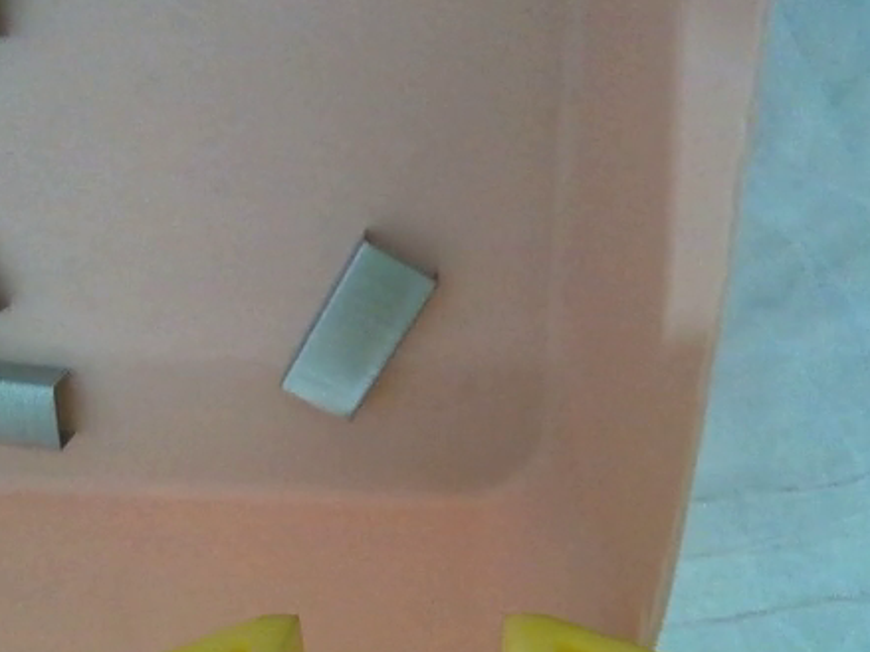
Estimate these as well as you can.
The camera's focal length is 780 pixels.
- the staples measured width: 1.2 centimeters.
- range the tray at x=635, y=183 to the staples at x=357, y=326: 4.4 centimeters.
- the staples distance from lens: 11.6 centimeters.
